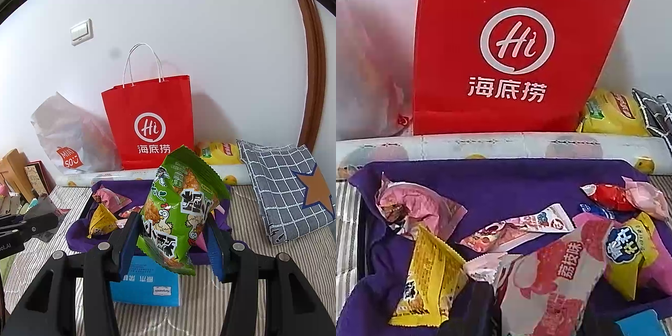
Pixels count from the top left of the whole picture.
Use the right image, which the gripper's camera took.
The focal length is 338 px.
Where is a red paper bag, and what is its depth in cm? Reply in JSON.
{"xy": [517, 38], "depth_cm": 34.3}
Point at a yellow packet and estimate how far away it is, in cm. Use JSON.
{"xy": [423, 281], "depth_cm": 25.1}
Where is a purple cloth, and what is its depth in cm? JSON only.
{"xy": [512, 181], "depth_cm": 40.0}
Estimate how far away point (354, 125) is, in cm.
34.5
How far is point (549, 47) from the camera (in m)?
0.359
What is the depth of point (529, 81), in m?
0.390
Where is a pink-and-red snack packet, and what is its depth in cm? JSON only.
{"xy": [553, 319], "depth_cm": 9.2}
